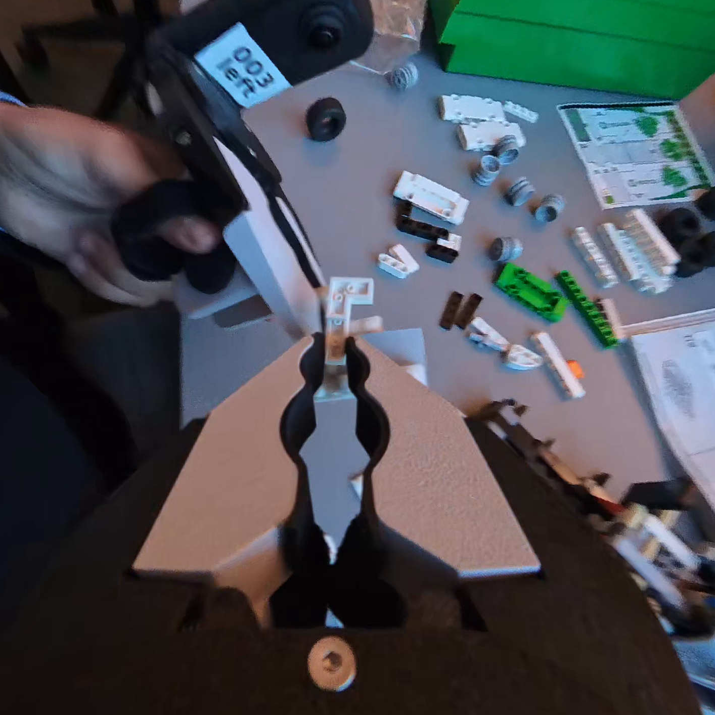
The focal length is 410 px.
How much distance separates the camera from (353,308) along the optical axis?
0.966 feet

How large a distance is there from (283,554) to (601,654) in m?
0.048

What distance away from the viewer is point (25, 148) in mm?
189

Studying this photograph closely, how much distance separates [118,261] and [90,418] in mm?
176

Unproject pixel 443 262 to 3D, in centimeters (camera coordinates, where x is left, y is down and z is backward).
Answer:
(-6.6, -7.1, -32.3)

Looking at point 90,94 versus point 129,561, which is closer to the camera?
point 129,561

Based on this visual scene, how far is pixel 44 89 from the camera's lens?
1.118m

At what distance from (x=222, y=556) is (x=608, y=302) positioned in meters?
0.359

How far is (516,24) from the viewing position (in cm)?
35.8

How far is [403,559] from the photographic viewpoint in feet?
0.217

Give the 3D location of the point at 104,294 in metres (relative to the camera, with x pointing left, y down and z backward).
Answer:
(0.134, -0.032, -0.214)

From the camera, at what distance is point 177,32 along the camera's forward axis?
20.0cm

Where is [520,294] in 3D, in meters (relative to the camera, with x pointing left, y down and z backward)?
(-0.123, -0.046, -0.319)

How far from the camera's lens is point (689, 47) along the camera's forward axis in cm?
39.5

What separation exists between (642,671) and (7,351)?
35.5cm

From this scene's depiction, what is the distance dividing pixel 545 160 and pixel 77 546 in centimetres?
43.8

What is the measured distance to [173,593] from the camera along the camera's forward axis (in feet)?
0.189

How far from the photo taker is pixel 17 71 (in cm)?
111.0

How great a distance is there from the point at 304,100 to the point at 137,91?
15.8 cm
